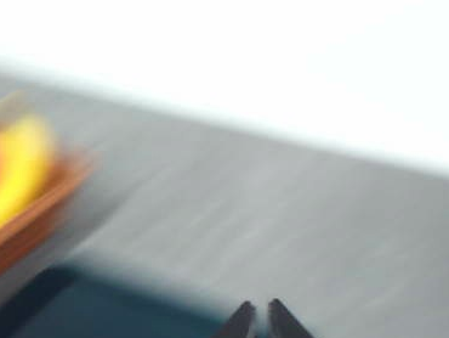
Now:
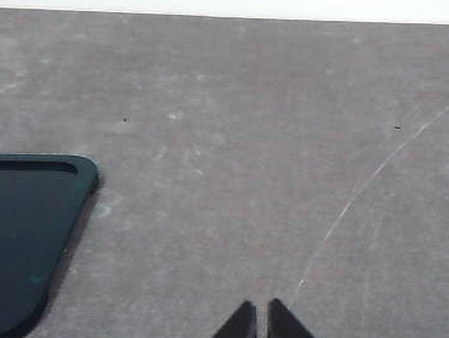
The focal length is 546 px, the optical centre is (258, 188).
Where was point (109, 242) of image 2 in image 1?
out of view
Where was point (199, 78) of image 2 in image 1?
[418, 252]
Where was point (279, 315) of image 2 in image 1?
on the gripper
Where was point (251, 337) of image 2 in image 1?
on the gripper
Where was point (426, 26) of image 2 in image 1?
out of view
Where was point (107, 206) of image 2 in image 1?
out of view
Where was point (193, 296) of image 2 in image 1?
out of view
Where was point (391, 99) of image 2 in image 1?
out of view
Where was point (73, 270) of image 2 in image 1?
out of view
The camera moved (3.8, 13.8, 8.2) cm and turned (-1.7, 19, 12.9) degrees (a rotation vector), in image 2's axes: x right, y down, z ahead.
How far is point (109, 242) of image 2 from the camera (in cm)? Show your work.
In image 1: out of view, so can't triangulate
Estimated depth ≈ 31.8 cm
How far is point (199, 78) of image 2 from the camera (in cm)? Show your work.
In image 1: (418, 252)
Lens distortion: small
Without the rotation = (418, 252) rotated by (1.7, -19, -12.9) degrees = (242, 218)
Parallax in y = 218 - 78 = 140 px
Pixels from centre = 218 - 188 = 30 px
Depth = (focal length * move down - pixels from centre * move ahead) / parallax = (546 * 13.8 - 30 * 8.2) / 140 = (7534.8 - 246) / 140 = 7288.8 / 140 = 52.1 cm
